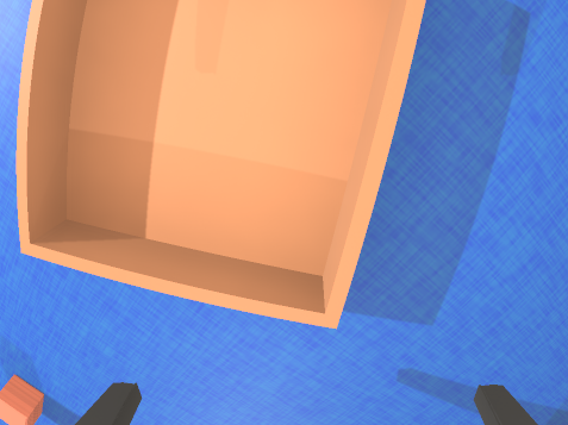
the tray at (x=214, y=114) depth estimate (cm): 15
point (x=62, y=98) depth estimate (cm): 14
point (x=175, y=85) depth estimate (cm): 15
